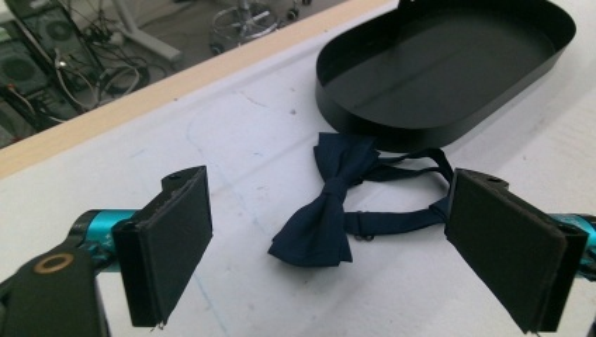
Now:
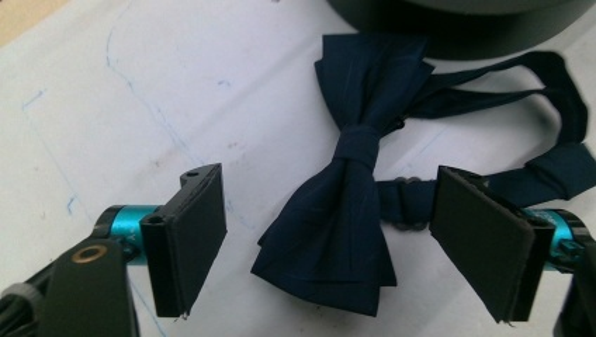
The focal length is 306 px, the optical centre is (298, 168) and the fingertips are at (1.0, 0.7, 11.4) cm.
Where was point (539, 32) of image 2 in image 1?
[438, 141]
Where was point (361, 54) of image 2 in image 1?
[340, 143]
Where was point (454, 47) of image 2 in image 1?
[390, 144]
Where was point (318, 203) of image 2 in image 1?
[309, 216]
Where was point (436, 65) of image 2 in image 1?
[381, 152]
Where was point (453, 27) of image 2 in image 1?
[387, 133]
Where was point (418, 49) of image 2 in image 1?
[370, 142]
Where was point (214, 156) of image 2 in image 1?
[248, 193]
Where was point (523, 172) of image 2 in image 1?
[427, 210]
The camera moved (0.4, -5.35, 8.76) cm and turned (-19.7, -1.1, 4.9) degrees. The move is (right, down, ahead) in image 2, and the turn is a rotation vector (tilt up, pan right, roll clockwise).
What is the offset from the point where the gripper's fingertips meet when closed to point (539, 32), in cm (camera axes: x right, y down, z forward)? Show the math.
In image 1: (438, 141)
Lens distortion: small
With the camera's turn undone = (438, 141) rotated by (19.7, 1.1, -4.9) degrees = (452, 12)
Disparity in x = 452 − 539 = -87 px
Pixels from centre = 452 − 298 = 154 px
Depth = (focal length × move right − pixels from centre × move ahead) ÷ disparity = (306 × 0.4 − 154 × 8.76) ÷ (-87) = (122.4 − 1349.04) ÷ (-87) = -1226.64 ÷ (-87) = 14.1 cm
Right of the camera = (x − centre x) × depth ÷ focal length = (539 − 298) × 14.1 ÷ 306 = 11.1 cm
Down from the camera = (y − centre y) × depth ÷ focal length = (32 − 168) × 14.1 ÷ 306 = -6.3 cm
Offset = (right, down, depth) − fingertips = (11.1, -6.3, 14.1) − (1.0, 0.7, 11.4) = (10.1, -7.0, 2.7) cm
Between the fingers? no
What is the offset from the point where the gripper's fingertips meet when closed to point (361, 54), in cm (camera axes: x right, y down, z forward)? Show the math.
In image 1: (340, 143)
Lens distortion: small
With the camera's turn undone = (340, 143) rotated by (19.7, 1.1, -4.9) degrees = (343, 25)
Disparity in y = 25 − 54 = -29 px
Pixels from centre = 25 − 168 = -143 px
Depth = (focal length × move down − pixels from centre × move ahead) ÷ disparity = (306 × (-5.35) − (-143) × 8.76) ÷ (-29) = (-1637.1 − (-1252.68)) ÷ (-29) = -384.42 ÷ (-29) = 13.3 cm
Right of the camera = (x − centre x) × depth ÷ focal length = (361 − 298) × 13.3 ÷ 306 = 2.7 cm
Down from the camera = (y − centre y) × depth ÷ focal length = (54 − 168) × 13.3 ÷ 306 = -5.0 cm
Offset = (right, down, depth) − fingertips = (2.7, -5.0, 13.3) − (1.0, 0.7, 11.4) = (1.7, -5.7, 1.9) cm
Between the fingers? no
